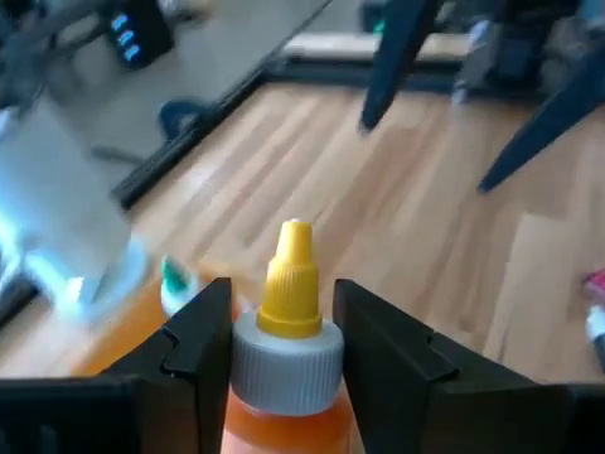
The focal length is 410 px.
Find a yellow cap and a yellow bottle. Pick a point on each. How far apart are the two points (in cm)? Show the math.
Yellow cap: at (290, 319), depth ~ 8.9 cm
Yellow bottle: at (290, 411), depth ~ 8.6 cm
Offset in the image plane ~ 1.9 cm
Depth offset = 8.9 - 8.6 = 0.3 cm
Straight-line distance = sqrt(offset in the image plane**2 + depth offset**2) = sqrt(1.9**2 + 0.3**2) = 1.9 cm
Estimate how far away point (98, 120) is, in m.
2.87
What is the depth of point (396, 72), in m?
0.15
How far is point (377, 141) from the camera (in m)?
0.52
